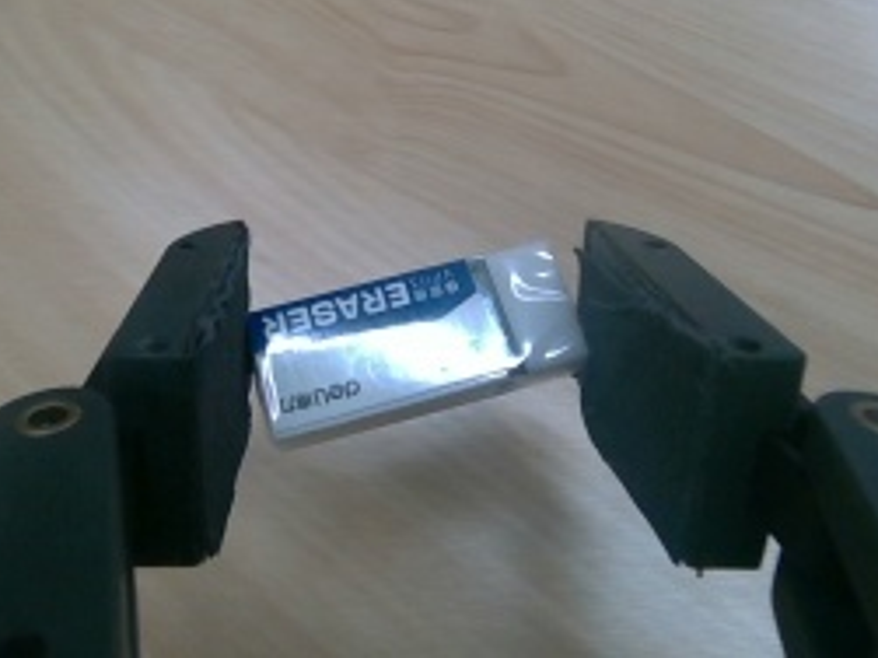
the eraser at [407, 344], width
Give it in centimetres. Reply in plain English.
Side to side, the width of the eraser at [407, 344] is about 1.6 centimetres.
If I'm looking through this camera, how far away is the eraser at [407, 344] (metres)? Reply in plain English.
The eraser at [407, 344] has a depth from the camera of 0.089 metres.
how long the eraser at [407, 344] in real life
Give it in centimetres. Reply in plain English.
The span of the eraser at [407, 344] along its longest direction is 3.9 centimetres.
